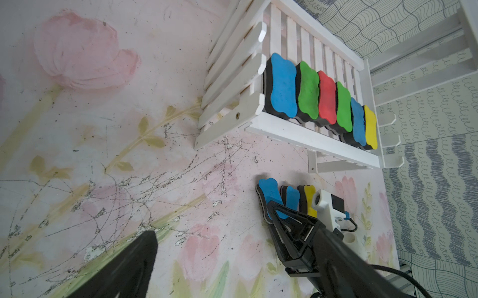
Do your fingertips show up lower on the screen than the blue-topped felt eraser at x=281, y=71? Yes.
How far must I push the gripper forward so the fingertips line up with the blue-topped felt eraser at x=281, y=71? 144 mm in the pointing direction.
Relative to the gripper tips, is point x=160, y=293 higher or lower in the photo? Point x=160, y=293 is lower in the photo.
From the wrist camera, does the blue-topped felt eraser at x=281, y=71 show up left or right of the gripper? My answer: right.
